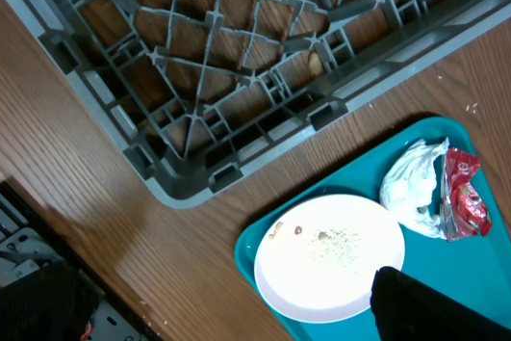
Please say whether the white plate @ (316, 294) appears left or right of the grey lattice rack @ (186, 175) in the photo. right
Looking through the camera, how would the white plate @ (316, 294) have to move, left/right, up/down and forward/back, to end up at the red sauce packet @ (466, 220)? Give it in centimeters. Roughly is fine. 17 centimeters to the right; 10 centimeters up; 4 centimeters back
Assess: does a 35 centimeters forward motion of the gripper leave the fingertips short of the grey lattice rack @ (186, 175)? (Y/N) N
